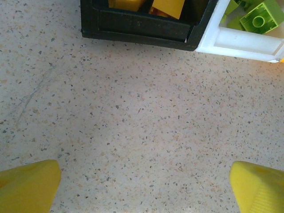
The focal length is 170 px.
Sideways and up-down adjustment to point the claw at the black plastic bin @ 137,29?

0.008 m to the left, 0.064 m up.

